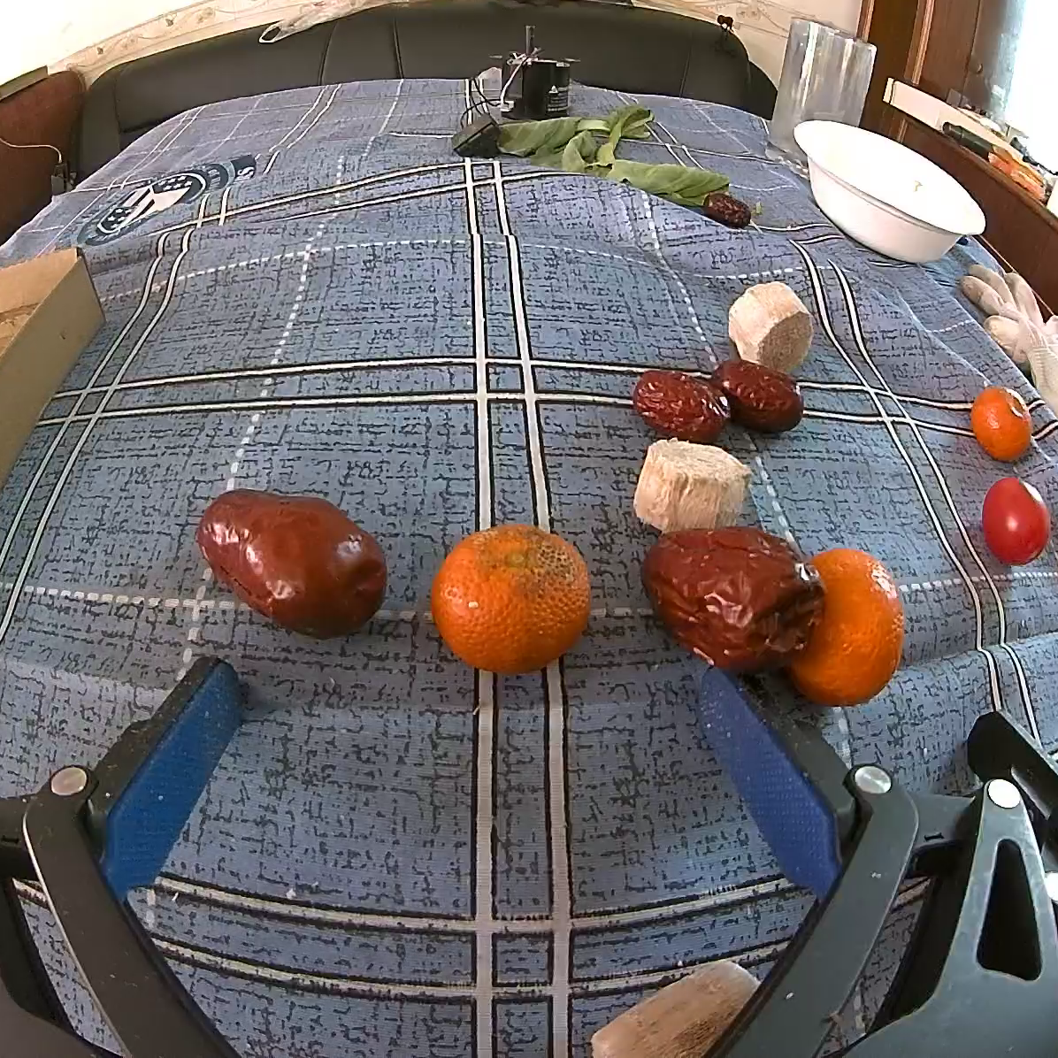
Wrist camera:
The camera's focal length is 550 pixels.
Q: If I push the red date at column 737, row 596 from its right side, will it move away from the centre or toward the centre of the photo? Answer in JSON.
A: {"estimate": "toward the centre"}
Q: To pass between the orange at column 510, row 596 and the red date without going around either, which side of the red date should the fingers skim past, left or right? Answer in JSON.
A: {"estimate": "left"}
